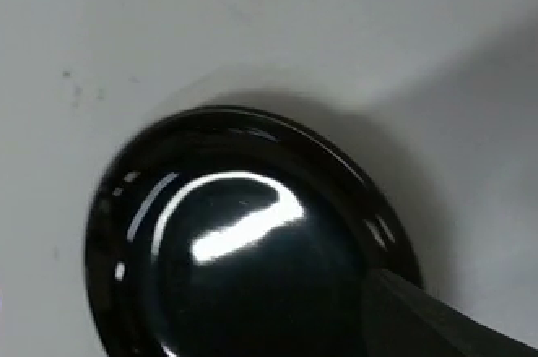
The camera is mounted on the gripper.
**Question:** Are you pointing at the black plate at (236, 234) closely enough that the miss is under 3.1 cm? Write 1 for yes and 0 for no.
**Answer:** 0

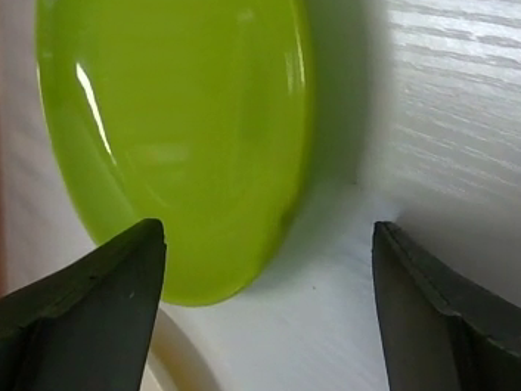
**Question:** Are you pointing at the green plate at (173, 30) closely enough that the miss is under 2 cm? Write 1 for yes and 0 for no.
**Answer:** 0

